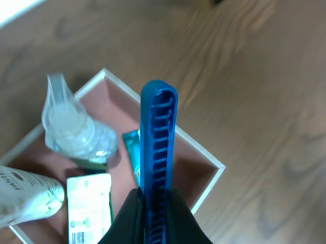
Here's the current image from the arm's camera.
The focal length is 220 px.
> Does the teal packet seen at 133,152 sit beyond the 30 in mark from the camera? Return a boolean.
False
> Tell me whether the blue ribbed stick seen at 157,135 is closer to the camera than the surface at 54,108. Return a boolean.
True
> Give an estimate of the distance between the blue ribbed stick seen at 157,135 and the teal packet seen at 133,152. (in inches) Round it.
10
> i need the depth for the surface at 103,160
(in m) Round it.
0.24
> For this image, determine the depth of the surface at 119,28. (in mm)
411
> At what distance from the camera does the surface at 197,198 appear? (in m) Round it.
0.25
